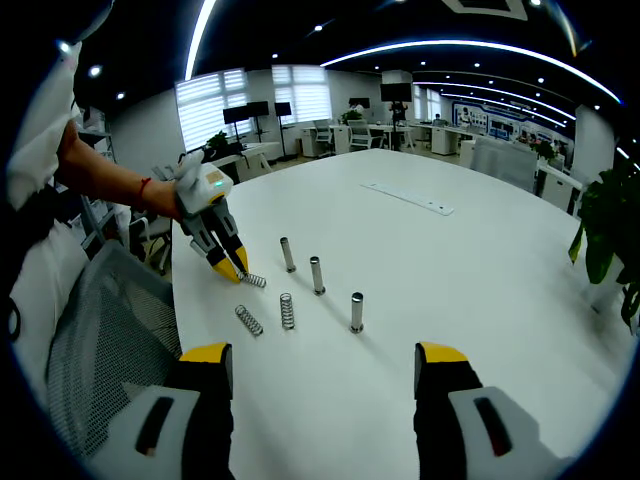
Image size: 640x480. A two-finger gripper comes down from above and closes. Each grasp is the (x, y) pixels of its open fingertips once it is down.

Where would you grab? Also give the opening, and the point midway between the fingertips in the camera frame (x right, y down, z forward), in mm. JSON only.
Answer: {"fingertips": [[270, 314], [303, 307]], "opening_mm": 46, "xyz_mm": [-49, 85, 269]}

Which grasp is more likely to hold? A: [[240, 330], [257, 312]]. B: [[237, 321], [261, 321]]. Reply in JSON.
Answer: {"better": "A", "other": "slips"}

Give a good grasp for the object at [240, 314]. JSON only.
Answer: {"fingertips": [[238, 328], [260, 313]]}

